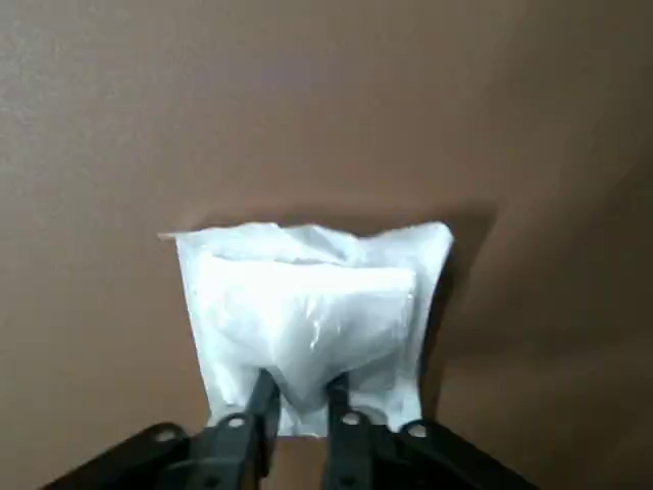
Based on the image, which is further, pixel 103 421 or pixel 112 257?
pixel 103 421

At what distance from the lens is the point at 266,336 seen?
12.6 cm

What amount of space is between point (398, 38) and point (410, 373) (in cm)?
10.8

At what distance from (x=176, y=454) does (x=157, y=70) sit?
0.339 feet

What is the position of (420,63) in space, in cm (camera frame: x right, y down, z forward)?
(2.6, -5.1, 11.0)

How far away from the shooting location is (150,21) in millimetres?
104

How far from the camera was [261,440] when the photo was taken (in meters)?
0.12

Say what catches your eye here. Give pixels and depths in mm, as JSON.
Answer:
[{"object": "white gauze packet", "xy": [306, 317], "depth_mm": 122}]

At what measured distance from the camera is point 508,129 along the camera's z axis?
0.389 feet

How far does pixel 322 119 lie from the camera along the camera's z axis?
0.383 feet

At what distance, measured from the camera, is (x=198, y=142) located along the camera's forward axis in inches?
4.69

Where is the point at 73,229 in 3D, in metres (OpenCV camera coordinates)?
(-0.085, -0.006, 0.132)

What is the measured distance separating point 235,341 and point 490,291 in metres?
0.09

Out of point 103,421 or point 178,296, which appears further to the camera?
point 103,421

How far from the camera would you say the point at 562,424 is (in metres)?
0.18

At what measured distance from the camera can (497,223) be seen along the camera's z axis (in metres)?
0.13

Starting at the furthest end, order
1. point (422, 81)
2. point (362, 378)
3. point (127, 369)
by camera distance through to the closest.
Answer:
point (127, 369) → point (362, 378) → point (422, 81)

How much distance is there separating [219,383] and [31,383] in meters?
0.09
